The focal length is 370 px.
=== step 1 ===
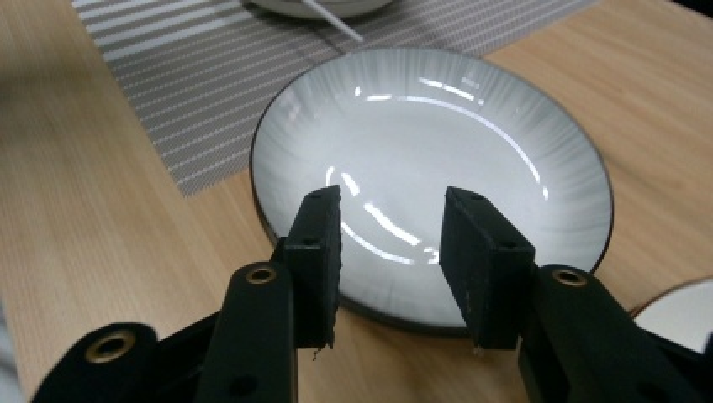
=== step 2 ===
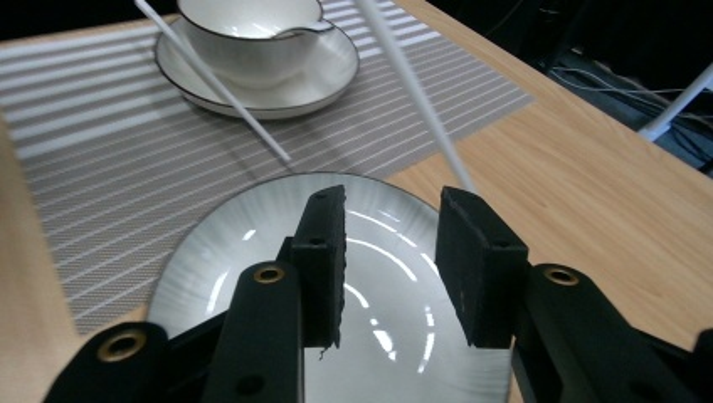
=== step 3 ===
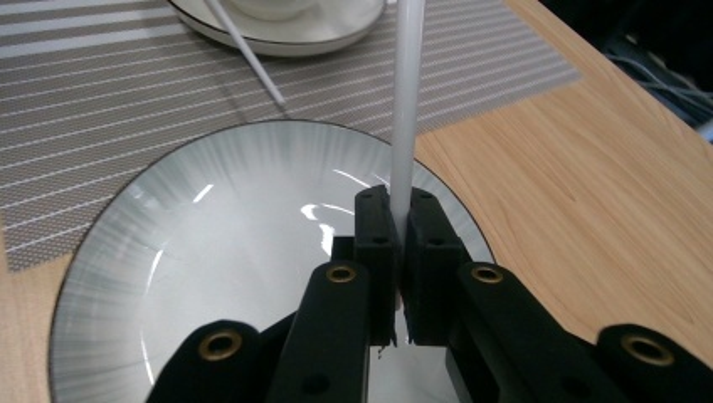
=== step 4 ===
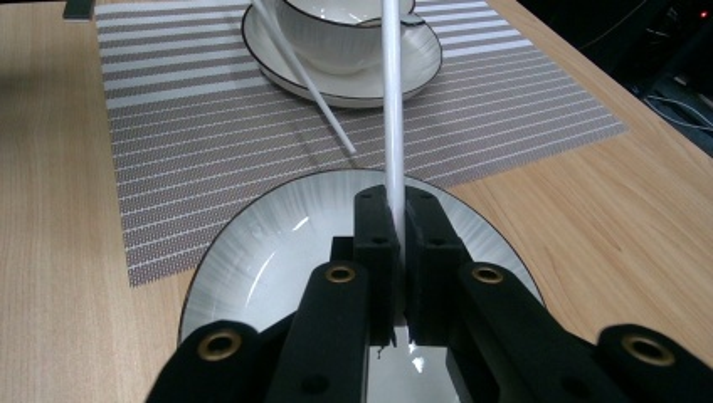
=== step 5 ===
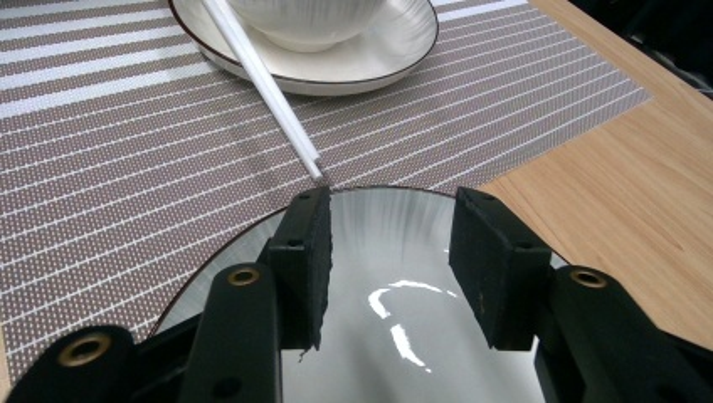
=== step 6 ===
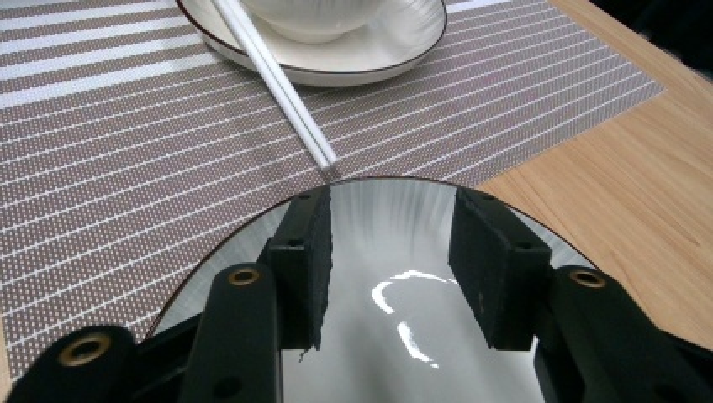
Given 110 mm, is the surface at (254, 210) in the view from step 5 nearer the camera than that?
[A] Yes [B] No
B

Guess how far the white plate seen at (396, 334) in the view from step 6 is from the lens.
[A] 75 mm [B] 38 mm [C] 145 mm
C

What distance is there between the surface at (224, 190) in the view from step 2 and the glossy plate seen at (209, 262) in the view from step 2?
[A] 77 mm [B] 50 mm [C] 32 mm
A

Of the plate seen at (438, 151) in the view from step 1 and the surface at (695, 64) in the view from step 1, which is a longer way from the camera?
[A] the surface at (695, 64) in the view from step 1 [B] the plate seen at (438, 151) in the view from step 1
A

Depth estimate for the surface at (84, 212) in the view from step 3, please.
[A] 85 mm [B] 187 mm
B

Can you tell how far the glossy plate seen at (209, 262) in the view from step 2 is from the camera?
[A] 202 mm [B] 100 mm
A

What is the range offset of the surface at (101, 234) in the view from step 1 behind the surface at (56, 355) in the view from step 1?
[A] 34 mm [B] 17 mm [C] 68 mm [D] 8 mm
A

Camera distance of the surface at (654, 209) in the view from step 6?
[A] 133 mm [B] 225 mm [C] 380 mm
B

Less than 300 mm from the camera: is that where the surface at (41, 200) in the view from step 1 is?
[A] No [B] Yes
B

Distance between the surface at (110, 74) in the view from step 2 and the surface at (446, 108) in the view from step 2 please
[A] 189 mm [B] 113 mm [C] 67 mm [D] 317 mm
D

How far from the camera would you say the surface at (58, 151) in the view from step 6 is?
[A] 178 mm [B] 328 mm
A

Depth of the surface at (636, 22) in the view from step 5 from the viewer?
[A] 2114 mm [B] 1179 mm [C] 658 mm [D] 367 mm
B

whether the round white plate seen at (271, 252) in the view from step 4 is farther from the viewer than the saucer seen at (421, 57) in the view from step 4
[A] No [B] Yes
A

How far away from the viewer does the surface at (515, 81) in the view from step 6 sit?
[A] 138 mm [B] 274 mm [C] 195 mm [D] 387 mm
B

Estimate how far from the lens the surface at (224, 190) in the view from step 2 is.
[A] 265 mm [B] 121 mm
A

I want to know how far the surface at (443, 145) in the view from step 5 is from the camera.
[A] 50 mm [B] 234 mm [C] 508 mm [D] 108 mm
B

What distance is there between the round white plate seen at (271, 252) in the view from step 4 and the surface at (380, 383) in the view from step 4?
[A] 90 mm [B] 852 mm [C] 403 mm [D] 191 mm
A

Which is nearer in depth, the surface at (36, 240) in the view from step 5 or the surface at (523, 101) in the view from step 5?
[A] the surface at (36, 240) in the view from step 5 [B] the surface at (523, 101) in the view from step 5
A

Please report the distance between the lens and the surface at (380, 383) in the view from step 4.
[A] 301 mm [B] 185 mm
B

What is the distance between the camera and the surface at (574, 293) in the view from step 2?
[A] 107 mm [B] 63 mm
B

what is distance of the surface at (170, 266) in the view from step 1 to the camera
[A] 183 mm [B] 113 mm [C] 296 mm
A

